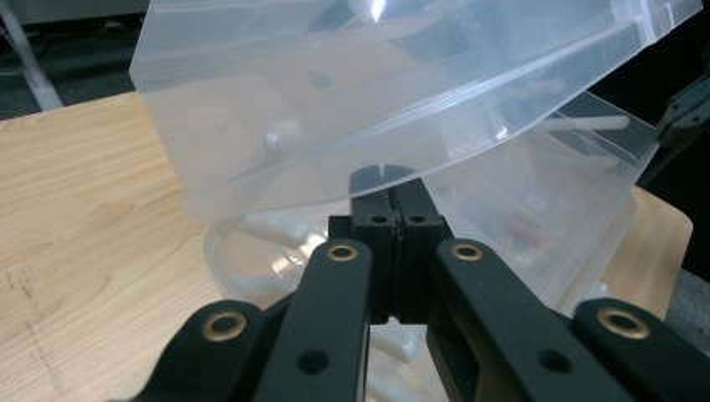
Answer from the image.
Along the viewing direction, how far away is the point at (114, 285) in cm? ~28.2 cm
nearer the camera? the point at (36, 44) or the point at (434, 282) the point at (434, 282)
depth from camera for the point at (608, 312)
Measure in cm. ~6.0 cm
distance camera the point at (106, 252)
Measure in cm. ~29.9 cm
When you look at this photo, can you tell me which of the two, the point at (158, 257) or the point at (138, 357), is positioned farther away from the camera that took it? the point at (158, 257)
